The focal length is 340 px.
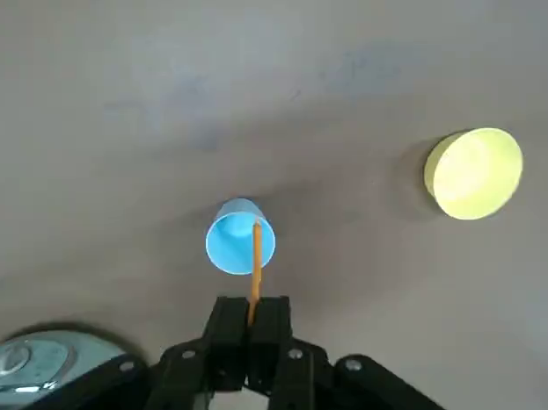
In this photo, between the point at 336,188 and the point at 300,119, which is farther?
the point at 336,188

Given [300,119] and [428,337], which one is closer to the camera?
[300,119]

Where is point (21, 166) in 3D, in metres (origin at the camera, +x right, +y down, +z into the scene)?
(-0.297, -0.046, 0.399)

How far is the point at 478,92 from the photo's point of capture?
0.43 metres

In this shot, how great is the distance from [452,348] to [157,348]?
48.4 cm

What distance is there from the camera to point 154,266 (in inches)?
18.06

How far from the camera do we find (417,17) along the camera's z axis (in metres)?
0.40

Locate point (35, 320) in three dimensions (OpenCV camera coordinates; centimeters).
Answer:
(-32.8, 15.9, 46.4)

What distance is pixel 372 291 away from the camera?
20.22 inches

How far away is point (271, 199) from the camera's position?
0.45 meters

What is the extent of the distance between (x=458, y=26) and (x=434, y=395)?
0.60 meters

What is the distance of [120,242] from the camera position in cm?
44.2

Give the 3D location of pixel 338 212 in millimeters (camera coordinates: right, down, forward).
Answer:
(88, 11, 465)

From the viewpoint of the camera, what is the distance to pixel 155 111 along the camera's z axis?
15.63 inches

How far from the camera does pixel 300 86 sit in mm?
407

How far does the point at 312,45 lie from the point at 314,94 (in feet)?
0.18

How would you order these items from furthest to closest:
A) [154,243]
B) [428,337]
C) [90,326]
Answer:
1. [428,337]
2. [90,326]
3. [154,243]

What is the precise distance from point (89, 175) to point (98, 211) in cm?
4.7

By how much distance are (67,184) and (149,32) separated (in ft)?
0.67

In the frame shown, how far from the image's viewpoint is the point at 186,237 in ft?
1.48

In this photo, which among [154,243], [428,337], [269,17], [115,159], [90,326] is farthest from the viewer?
[428,337]

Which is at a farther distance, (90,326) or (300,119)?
(90,326)

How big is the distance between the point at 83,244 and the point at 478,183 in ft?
1.76
